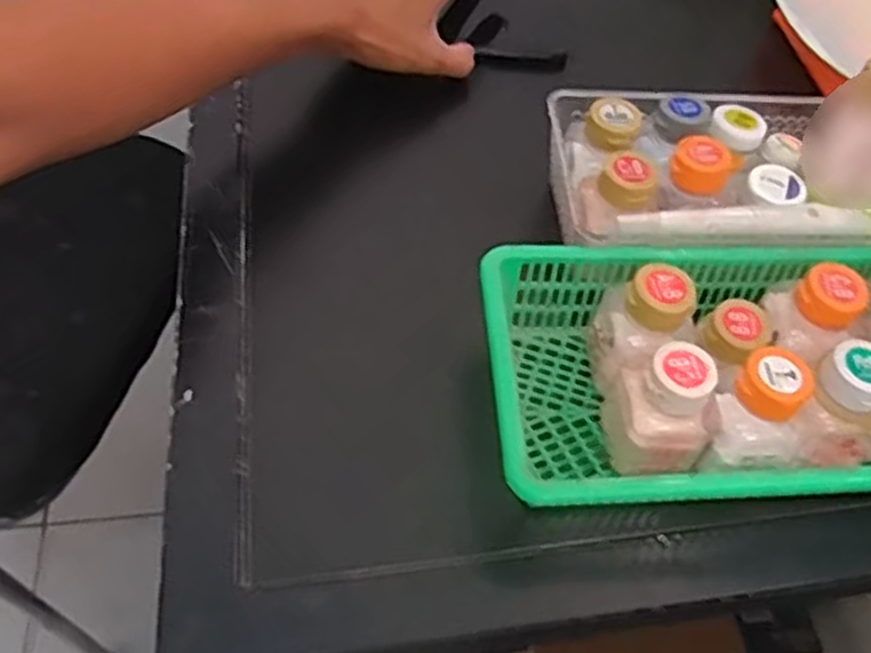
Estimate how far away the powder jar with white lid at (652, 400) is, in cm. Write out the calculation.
Endpoints: (668, 341), (668, 473)
Actual size: about 6.1 cm
Size in the image = 473 - 341 = 132 px
Focal length: about 820 px
Distance = focal length * actual size / size in the image = 820 * 6.1 / 132 = 37.9 cm
